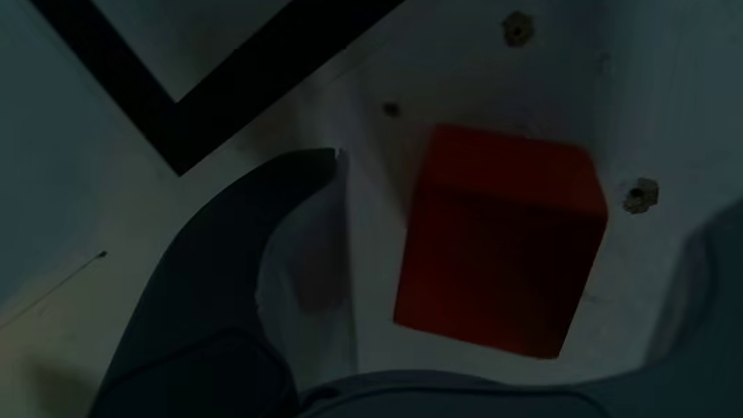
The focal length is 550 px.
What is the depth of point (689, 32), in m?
0.123
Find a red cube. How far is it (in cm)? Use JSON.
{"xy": [501, 237], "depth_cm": 11.0}
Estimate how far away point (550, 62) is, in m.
0.134
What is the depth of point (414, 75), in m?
0.144
